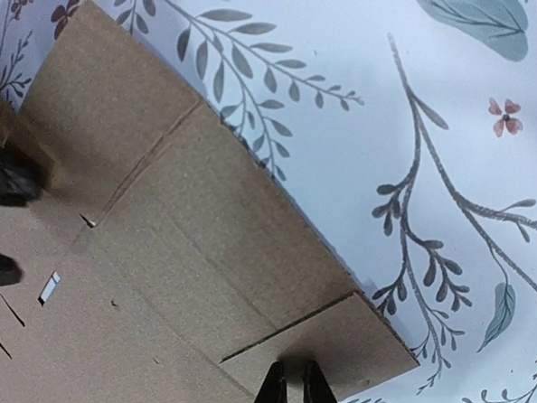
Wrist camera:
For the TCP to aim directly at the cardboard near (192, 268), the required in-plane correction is 3.1 centimetres left and 3.5 centimetres up.
